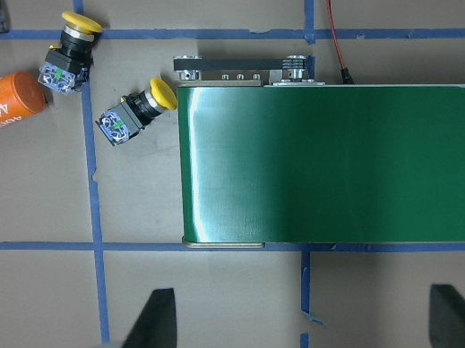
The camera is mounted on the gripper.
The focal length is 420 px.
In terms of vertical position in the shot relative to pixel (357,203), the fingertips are further down.
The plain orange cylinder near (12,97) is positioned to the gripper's left.
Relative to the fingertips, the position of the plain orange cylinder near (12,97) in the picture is higher.
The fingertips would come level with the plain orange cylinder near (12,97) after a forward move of 25 centimetres.
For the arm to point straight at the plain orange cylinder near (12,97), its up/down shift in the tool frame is 8 centimetres up.
